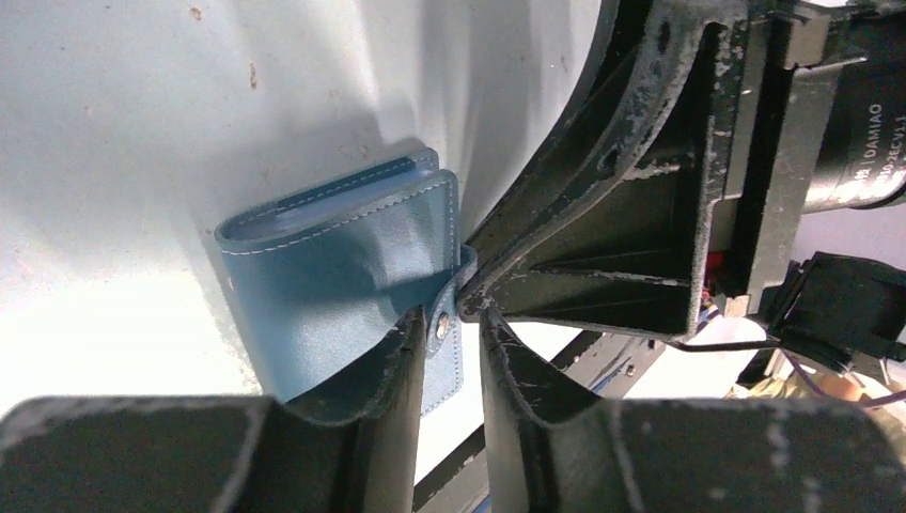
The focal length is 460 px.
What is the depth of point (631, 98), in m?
0.12
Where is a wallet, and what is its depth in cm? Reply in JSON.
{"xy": [344, 253], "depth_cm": 13.3}
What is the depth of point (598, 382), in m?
0.37
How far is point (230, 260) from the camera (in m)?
0.12
